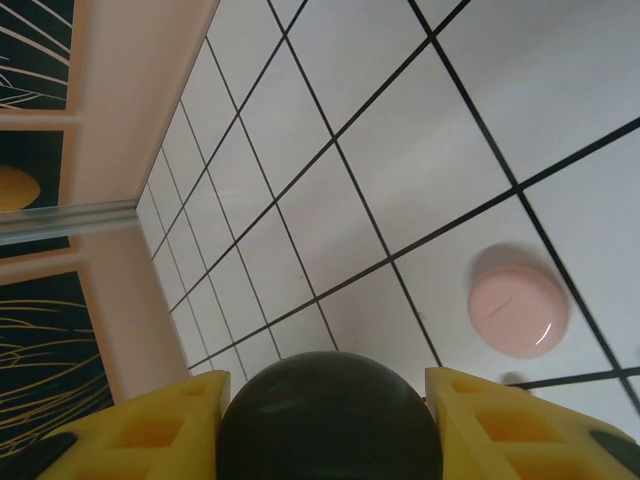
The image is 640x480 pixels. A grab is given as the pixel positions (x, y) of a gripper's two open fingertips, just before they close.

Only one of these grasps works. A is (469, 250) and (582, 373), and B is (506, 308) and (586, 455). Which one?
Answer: A

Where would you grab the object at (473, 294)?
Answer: [[477, 255], [571, 365]]

